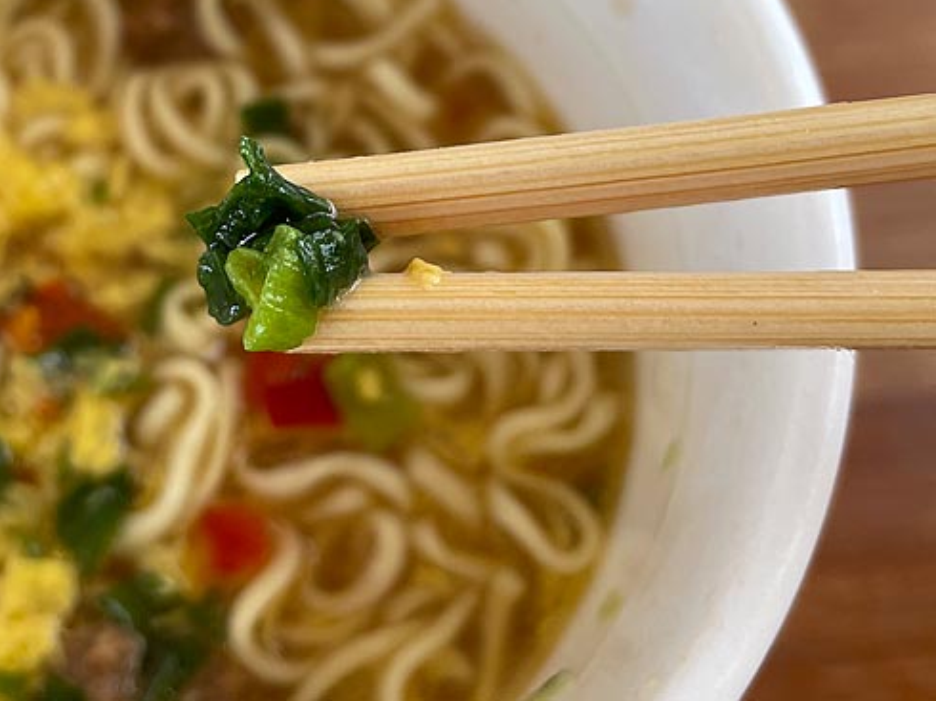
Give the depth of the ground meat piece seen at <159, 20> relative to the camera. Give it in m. Looks like 0.201 m.
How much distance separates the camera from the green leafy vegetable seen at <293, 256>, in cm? It's roughly 14.2 cm from the lens.
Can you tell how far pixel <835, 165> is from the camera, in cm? Looks like 14.1 cm.
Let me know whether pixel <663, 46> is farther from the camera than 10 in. no
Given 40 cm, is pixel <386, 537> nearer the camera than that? yes
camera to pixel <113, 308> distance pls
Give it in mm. Roughly 188 mm.
